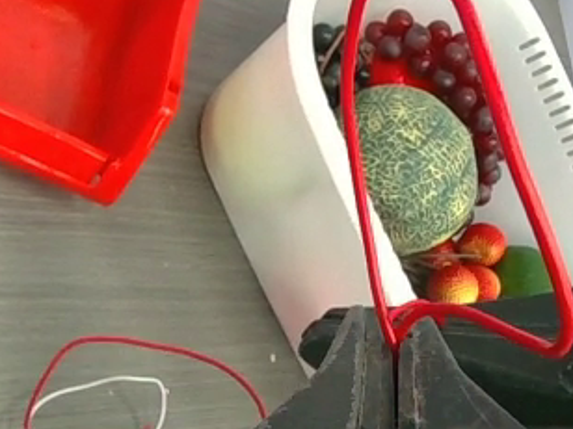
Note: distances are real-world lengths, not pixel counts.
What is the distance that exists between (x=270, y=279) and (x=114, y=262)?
96mm

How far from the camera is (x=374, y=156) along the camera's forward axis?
1.533ft

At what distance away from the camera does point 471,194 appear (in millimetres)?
491

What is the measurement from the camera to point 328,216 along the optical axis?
40.1 cm

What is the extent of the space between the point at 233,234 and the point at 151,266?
6.5 cm

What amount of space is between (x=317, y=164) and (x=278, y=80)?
2.08 inches

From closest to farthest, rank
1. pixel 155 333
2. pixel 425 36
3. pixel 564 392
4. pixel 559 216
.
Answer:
pixel 564 392, pixel 155 333, pixel 425 36, pixel 559 216

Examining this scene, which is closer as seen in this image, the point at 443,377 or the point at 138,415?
the point at 443,377

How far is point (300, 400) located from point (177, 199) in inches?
15.64

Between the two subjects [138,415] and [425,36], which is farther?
[425,36]

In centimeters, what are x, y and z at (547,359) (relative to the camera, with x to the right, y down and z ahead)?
(6.2, 3.4, 16.5)

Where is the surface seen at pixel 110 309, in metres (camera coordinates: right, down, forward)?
(-0.099, 0.055, 0.439)

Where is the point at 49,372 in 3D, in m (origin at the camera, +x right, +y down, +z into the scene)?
(-0.123, 0.084, 0.406)

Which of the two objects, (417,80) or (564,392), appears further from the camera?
(417,80)

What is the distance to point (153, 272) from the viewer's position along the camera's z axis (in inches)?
18.19

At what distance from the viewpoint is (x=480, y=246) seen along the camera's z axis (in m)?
0.562

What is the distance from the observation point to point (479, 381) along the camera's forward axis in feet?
0.577

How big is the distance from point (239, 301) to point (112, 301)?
0.087m

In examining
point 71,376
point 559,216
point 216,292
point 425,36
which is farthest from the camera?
point 559,216

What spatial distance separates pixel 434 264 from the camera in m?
0.552

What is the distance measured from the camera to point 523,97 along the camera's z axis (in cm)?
57.1

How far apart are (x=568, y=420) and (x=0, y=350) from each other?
316 millimetres

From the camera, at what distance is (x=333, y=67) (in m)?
0.505
